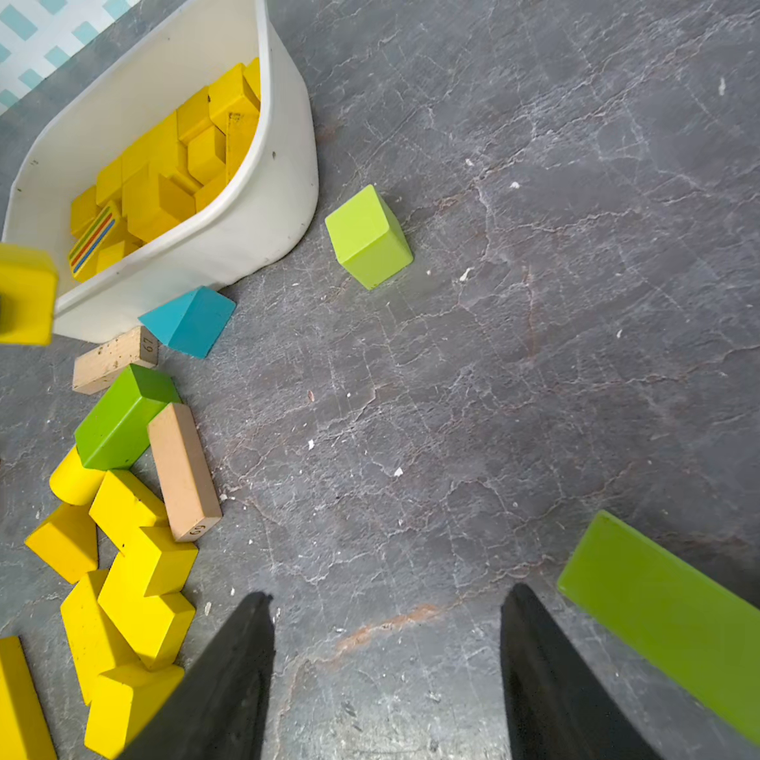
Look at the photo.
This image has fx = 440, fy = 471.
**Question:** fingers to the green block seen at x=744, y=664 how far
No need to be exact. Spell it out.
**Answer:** Ten centimetres

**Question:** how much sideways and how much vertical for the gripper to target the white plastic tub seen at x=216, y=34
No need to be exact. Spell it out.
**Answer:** Eleven centimetres left; fifteen centimetres up

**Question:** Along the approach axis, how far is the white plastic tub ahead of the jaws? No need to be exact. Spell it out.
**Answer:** Twenty-nine centimetres

